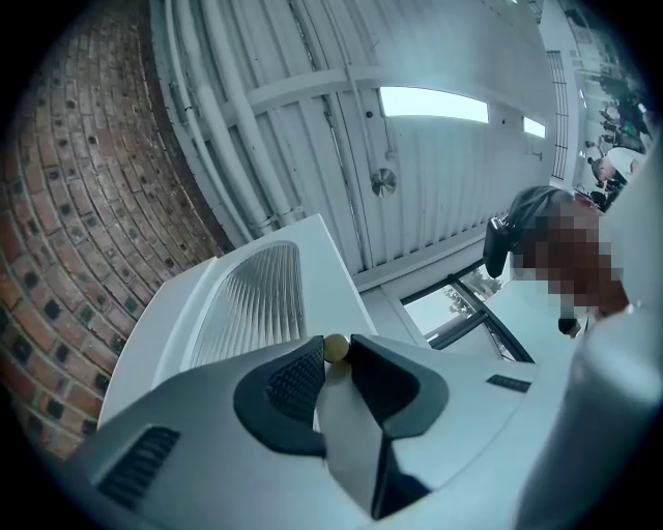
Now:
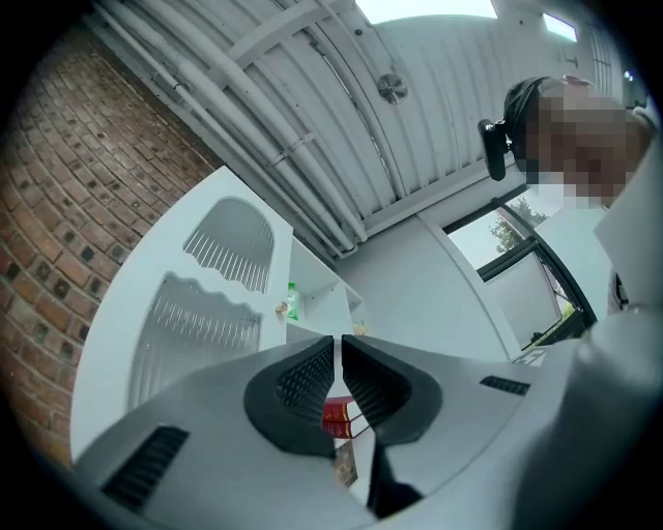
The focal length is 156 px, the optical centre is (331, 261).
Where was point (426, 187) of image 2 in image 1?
[391, 262]
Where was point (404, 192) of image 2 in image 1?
[371, 264]
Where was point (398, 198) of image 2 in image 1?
[365, 268]
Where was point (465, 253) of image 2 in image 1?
[417, 322]
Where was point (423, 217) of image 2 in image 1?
[385, 289]
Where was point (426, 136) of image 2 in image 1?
[399, 218]
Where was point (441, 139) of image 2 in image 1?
[412, 222]
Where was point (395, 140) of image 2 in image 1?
[372, 219]
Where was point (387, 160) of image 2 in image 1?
[362, 236]
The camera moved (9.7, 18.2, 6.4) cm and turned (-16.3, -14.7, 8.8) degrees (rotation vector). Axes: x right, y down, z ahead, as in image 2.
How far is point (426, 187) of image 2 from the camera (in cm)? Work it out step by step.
Same point in image 1: (391, 262)
Lens distortion: too large to triangulate
Depth by eye ≈ 145.7 cm
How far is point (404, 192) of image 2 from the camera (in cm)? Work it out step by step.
Same point in image 1: (371, 264)
Lens distortion: too large to triangulate
Depth by eye ≈ 153.8 cm
